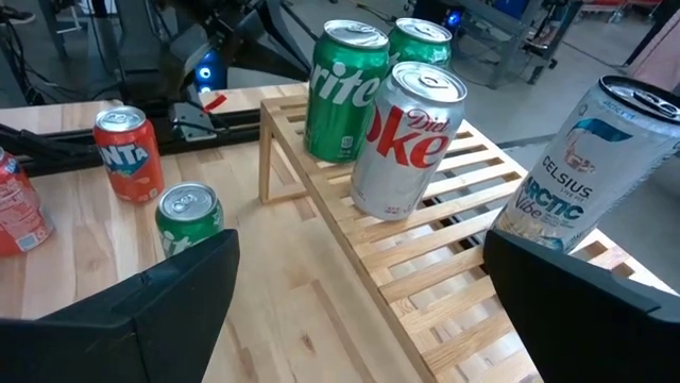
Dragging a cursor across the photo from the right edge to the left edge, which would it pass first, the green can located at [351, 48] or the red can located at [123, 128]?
The green can
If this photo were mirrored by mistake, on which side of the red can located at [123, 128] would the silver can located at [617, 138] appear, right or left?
Left
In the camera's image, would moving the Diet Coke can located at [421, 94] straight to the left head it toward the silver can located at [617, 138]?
No
